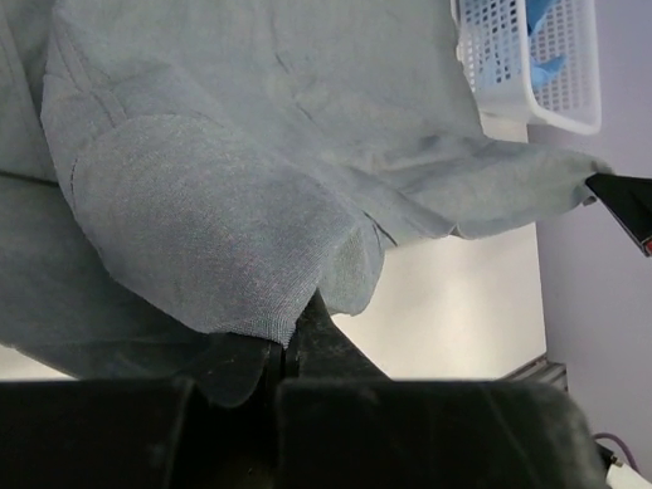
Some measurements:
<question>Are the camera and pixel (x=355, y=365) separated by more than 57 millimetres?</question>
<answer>yep</answer>
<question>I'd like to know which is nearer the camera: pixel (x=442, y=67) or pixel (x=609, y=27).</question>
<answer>pixel (x=442, y=67)</answer>
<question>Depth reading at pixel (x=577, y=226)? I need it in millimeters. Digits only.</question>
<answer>815</answer>
